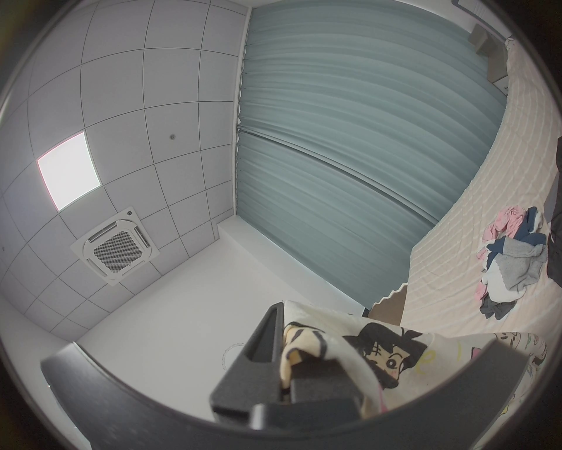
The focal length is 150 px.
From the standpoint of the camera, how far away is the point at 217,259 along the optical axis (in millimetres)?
2614

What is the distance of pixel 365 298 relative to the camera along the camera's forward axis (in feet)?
6.403

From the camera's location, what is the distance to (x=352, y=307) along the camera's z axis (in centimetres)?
203.0

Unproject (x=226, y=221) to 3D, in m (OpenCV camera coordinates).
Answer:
(-1.049, -0.066, 2.851)

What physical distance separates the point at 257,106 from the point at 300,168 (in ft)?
3.151

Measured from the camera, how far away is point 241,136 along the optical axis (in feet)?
6.444

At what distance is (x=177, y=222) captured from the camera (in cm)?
200.2

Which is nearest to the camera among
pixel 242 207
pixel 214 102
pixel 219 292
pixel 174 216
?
pixel 214 102

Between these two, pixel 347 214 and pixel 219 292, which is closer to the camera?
pixel 347 214

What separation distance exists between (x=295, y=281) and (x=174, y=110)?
2.701 m

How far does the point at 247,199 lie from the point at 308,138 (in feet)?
4.923

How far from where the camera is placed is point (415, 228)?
1.144 meters

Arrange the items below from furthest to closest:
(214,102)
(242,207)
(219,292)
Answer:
(242,207) > (219,292) > (214,102)

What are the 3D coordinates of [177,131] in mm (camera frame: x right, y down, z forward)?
(-1175, -1054, 1343)

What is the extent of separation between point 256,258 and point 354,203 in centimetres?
168.0

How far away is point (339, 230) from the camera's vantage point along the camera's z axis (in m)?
1.736

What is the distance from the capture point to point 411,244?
1240mm

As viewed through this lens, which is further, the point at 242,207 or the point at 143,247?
the point at 242,207

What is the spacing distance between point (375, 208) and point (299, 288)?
4.993 feet

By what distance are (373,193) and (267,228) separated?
1763 mm

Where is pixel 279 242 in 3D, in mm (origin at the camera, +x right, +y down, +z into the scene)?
(-26, 304, 2553)

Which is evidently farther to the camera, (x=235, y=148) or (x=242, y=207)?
(x=242, y=207)

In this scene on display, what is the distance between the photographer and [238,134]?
199.1 centimetres
